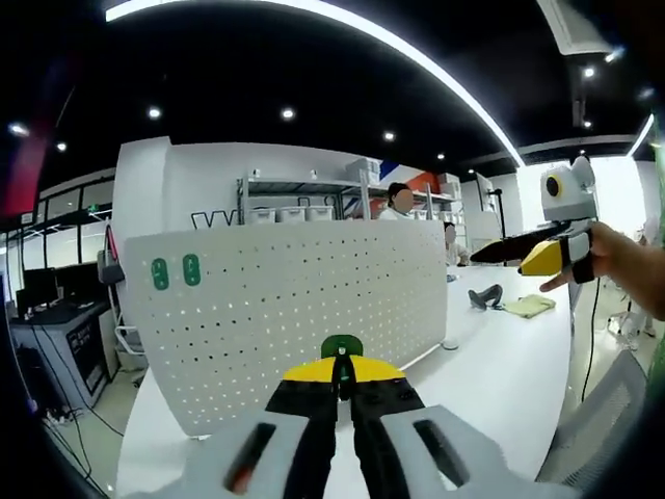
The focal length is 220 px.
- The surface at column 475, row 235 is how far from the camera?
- 186.1 inches.
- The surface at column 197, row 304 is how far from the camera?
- 10.5 inches.
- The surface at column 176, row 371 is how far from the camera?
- 9.3 inches.
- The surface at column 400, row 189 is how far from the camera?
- 63.6 inches.
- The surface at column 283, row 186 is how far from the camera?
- 94.2 inches.
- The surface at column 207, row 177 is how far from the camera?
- 89.2 inches.
